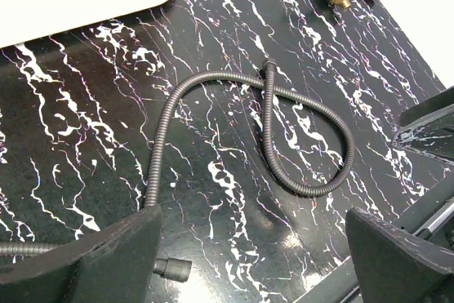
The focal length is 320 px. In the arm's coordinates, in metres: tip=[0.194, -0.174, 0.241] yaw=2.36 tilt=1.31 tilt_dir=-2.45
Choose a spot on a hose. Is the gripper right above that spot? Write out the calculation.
Hose: pixel (349, 148)
Going straight down, the gripper lands at: (180, 268)
Error right in the image ≈ 0.242 m
Error up in the image ≈ 0.199 m
Image right, in the arm's axes = (cos(yaw), sin(yaw)) = (cos(2.36), sin(2.36)) = (-0.710, 0.704)
Image up, in the arm's axes = (-sin(yaw), cos(yaw)) = (-0.704, -0.710)
Move = error right * image right + error up * image up = 0.242 * (-0.710, 0.704) + 0.199 * (-0.704, -0.710) = (-0.312, 0.029) m
New position = tip + move = (0.194, -0.174) + (-0.312, 0.029) = (-0.118, -0.145) m
Distance to move = sqrt((-0.312)^2 + 0.029^2) = 0.313 m
Lined up (within 0.02 m)? 0.313 >= 0.02, so no
